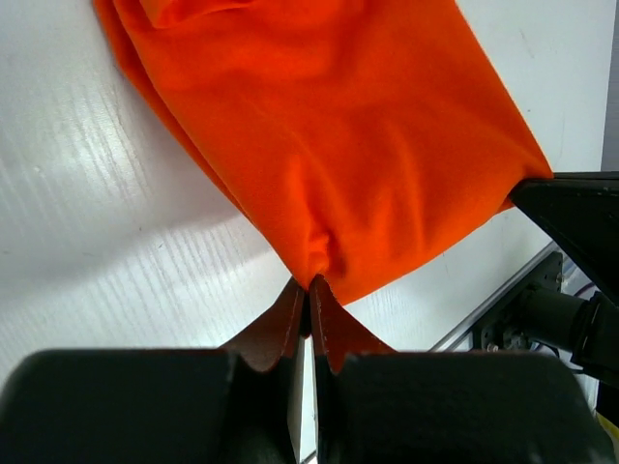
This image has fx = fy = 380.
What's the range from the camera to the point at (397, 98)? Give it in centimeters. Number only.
18.8
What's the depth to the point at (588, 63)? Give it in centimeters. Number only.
44.4
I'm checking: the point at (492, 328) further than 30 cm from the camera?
yes
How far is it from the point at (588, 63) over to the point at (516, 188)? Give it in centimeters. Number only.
40.9
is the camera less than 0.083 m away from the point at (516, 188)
no
